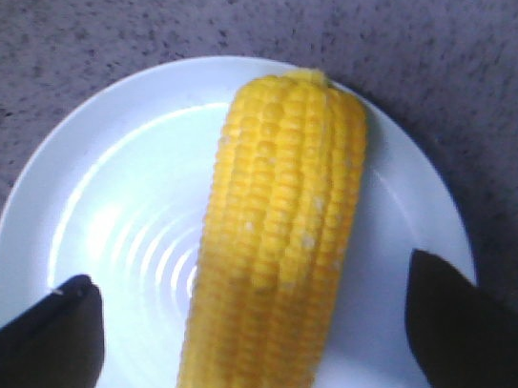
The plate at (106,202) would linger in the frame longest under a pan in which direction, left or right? left
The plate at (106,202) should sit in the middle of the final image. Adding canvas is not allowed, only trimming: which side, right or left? right
